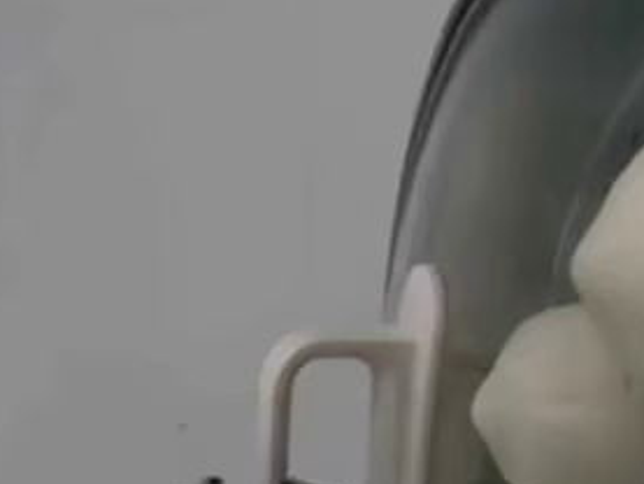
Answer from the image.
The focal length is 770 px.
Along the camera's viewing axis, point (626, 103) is 27 cm out.
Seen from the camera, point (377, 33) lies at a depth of 51 cm.
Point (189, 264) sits 51 cm from the camera.
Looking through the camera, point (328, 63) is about 51 cm away.
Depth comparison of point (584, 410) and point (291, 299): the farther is point (291, 299).
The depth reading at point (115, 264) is 50 cm.
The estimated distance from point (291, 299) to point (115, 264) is 12 cm.
